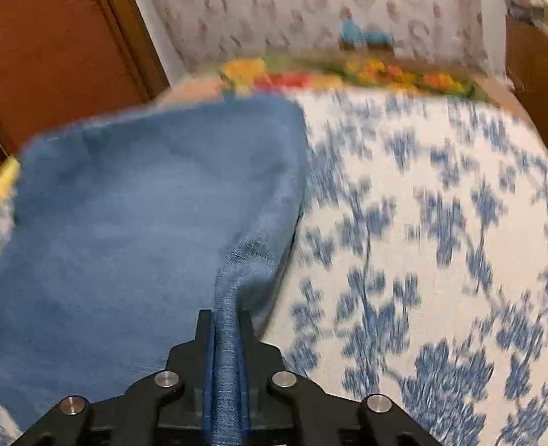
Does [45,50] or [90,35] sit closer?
[45,50]

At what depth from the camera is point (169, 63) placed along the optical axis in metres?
2.03

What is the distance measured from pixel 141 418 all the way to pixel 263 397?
3.1cm

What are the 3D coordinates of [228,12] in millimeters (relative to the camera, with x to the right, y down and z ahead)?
(-234, -1377, 1699)

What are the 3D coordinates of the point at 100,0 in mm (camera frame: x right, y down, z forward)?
(-640, -931, 888)

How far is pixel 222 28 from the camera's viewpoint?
1786mm

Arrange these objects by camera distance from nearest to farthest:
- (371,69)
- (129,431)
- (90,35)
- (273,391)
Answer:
1. (129,431)
2. (273,391)
3. (90,35)
4. (371,69)

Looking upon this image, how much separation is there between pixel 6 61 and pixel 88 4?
462 millimetres

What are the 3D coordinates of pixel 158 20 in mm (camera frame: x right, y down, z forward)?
(-734, -1449, 1760)

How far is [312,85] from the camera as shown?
1.06 meters

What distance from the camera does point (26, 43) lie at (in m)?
0.64

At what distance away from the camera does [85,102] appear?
3.075 ft

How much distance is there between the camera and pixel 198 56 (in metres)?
1.96

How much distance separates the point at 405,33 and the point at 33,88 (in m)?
1.93

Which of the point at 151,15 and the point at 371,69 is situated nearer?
the point at 371,69

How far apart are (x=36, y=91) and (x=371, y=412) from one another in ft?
3.65

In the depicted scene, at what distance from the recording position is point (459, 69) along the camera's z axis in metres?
1.55

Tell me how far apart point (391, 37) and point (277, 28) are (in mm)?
716

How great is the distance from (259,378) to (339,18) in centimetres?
206.4

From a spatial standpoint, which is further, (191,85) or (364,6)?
(364,6)

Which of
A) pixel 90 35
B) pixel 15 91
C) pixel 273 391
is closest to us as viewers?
pixel 273 391

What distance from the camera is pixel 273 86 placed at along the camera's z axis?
3.569 ft

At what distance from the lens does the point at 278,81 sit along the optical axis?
112.6 cm
